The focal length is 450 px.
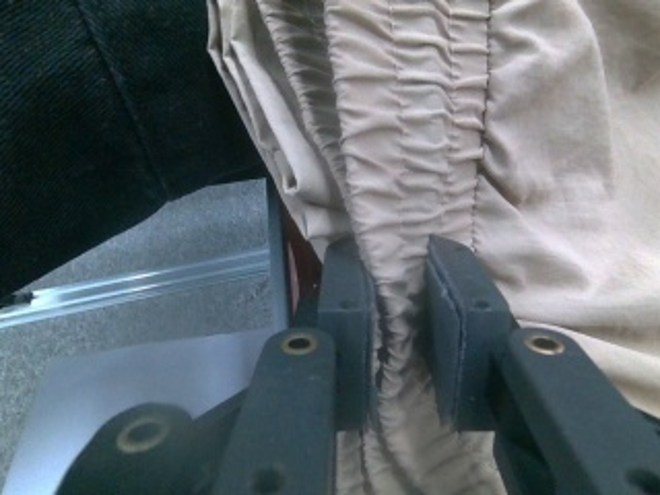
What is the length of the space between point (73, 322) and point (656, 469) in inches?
48.78

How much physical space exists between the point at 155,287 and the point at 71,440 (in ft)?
3.27

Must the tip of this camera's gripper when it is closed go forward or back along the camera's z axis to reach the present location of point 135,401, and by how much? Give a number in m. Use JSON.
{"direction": "forward", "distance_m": 0.101}

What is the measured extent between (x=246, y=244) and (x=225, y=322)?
0.809 feet

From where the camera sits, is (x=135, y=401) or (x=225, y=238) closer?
(x=135, y=401)

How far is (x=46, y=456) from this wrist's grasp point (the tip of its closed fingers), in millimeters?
182

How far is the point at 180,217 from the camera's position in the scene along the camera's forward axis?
1321 millimetres

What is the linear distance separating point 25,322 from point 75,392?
108.4 cm

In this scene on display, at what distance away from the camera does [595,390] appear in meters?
0.06

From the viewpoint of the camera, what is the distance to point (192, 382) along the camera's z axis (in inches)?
8.53

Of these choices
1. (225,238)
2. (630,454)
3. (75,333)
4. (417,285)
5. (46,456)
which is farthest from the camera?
(225,238)

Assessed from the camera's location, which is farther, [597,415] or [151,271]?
[151,271]

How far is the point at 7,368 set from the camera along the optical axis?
1027 mm

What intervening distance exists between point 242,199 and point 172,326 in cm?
45.2

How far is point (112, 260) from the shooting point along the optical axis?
48.31 inches

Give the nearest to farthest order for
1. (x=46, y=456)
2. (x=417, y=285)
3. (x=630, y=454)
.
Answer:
(x=630, y=454), (x=417, y=285), (x=46, y=456)

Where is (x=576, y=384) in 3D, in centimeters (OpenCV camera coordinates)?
(3.4, 1.9, 6.1)

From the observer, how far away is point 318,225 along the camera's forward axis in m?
0.11

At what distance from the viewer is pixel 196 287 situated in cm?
113.9

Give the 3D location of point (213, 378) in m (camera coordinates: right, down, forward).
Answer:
(-0.055, 0.062, 0.217)

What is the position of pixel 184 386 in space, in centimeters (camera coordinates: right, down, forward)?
(-6.8, 6.6, 21.6)

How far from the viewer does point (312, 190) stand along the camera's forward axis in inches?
4.37

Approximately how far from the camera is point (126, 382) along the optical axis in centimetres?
21.9

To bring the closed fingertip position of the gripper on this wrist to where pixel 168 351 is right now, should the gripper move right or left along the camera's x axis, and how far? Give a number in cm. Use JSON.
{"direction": "left", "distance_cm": 9.5}

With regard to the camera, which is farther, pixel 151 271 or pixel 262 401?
pixel 151 271

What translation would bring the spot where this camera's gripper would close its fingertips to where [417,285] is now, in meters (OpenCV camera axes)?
(0.006, 0.003, -0.006)

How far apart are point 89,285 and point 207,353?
43.13 inches
